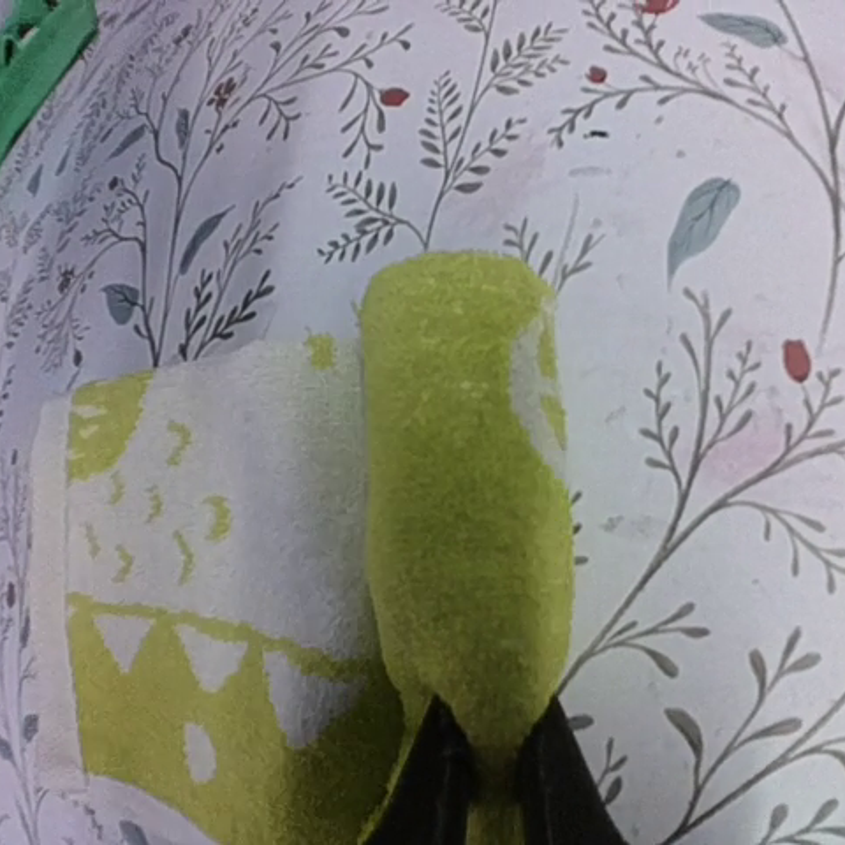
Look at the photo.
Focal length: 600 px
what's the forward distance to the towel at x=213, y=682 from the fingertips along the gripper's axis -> 0.016 metres
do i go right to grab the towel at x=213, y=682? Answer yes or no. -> No
